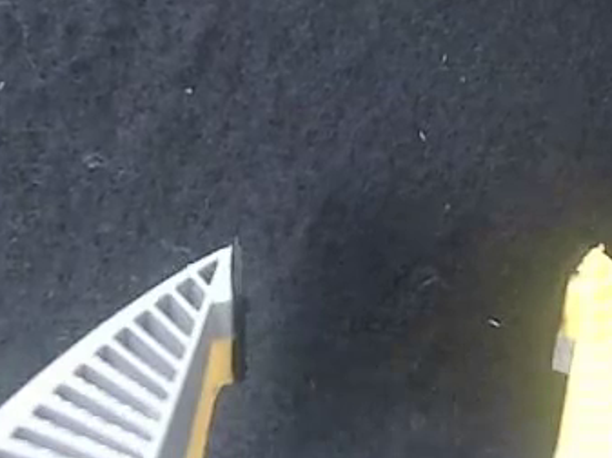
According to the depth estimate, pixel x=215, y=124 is 14.5 centimetres from the camera.
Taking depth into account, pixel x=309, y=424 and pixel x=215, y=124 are 5.5 centimetres apart.
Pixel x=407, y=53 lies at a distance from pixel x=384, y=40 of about 0.5 centimetres.
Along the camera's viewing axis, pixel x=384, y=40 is 14.4 centimetres out.
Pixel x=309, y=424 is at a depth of 14.8 centimetres.
